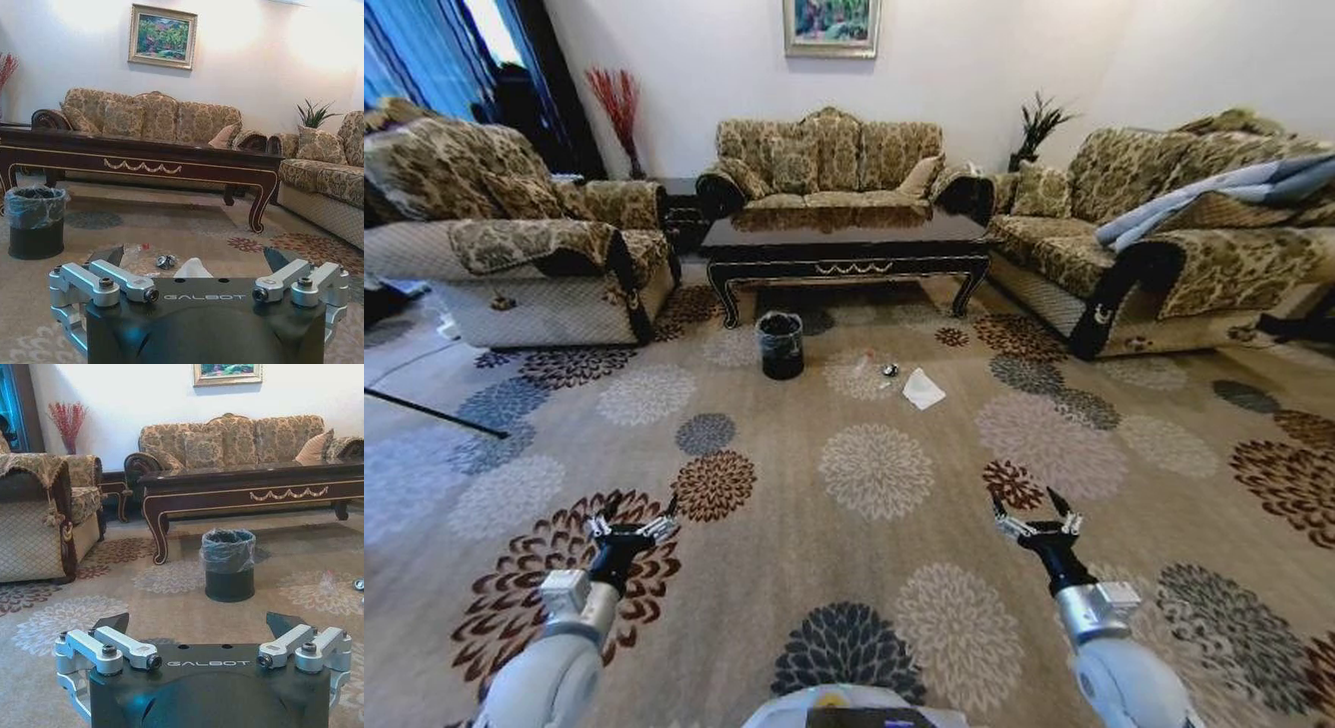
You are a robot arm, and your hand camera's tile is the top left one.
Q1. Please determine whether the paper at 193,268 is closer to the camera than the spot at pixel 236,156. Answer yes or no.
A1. yes

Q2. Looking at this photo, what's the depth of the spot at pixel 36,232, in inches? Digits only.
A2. 47.6

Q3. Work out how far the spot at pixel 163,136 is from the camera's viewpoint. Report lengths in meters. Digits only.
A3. 3.300

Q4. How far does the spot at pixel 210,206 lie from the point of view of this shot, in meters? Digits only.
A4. 2.477

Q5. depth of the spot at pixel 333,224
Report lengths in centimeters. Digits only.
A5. 191.9

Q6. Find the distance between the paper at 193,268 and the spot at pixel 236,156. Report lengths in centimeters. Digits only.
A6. 82.8

